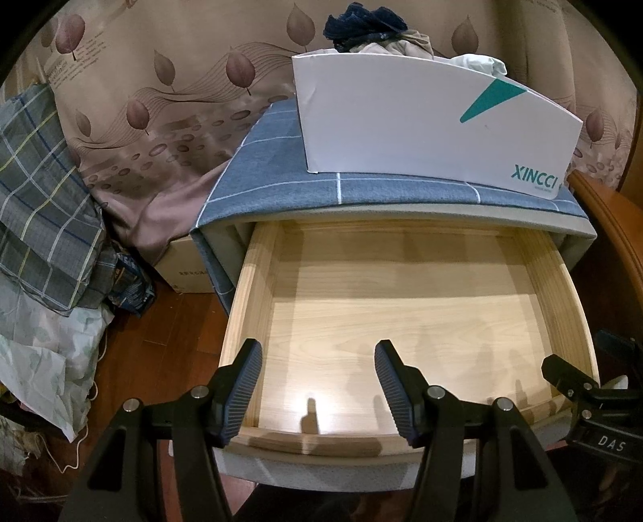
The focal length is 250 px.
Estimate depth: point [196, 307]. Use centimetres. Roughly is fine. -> Around 70 centimetres
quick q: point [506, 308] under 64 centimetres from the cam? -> Yes
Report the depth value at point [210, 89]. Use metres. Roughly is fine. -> Around 0.36 metres
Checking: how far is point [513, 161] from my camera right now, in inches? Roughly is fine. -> Around 6 inches
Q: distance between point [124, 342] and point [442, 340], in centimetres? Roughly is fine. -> Around 92 centimetres
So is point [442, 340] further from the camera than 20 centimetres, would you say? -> Yes
